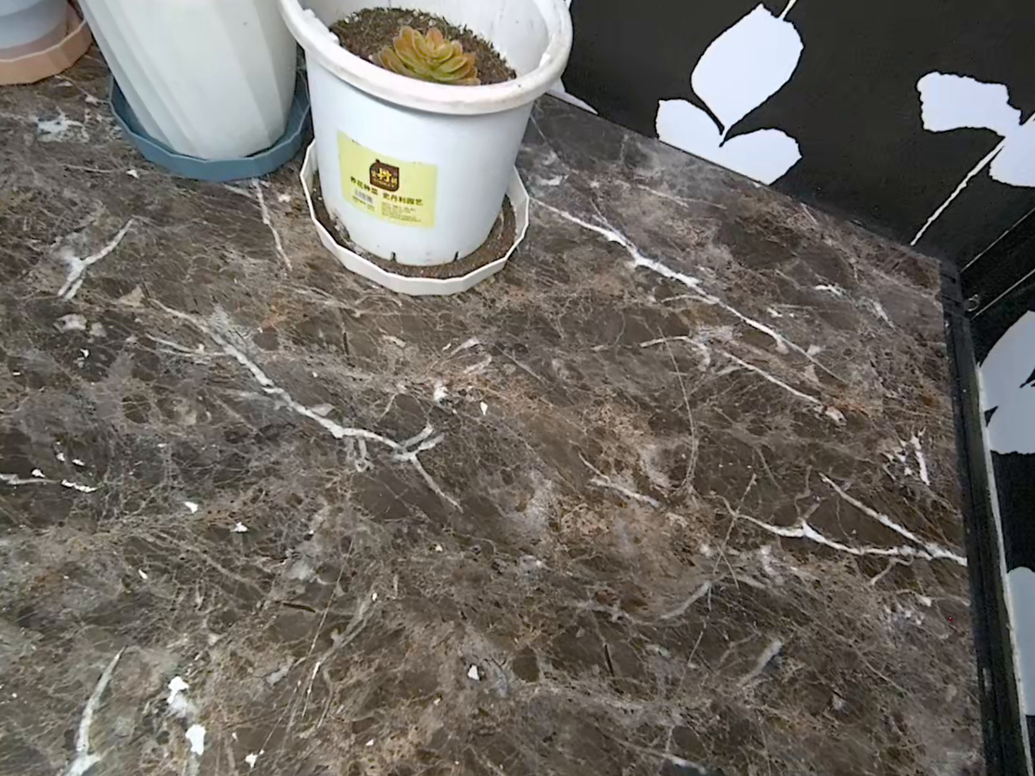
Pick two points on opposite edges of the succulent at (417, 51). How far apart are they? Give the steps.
Real size ≈ 5.5 cm
Edges: (385, 46), (475, 61)
Size in the image = √((475 - 385)² + (61 - 46)²) = 91 px
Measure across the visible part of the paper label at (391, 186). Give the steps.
Real size ≈ 6.2 cm
Edges: (340, 168), (434, 201)
Size in the image = √((434 - 340)² + (201 - 168)²) = 100 px
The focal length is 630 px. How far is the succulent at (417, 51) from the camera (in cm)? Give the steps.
Distance from the camera = focal length · real size / size in the image = 630 · 5.5 / 91 = 38.1 cm
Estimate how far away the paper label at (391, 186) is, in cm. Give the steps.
Distance from the camera = focal length · real size / size in the image = 630 · 6.2 / 100 = 39.1 cm
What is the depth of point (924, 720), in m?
0.388
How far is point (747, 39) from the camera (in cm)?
52.7
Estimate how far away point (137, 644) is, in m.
0.311
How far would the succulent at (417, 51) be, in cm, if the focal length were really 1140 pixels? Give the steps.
Distance from the camera = focal length · real size / size in the image = 1140 · 5.5 / 91 = 68.9 cm
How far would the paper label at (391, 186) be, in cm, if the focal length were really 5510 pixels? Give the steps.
Distance from the camera = focal length · real size / size in the image = 5510 · 6.2 / 100 = 341.6 cm
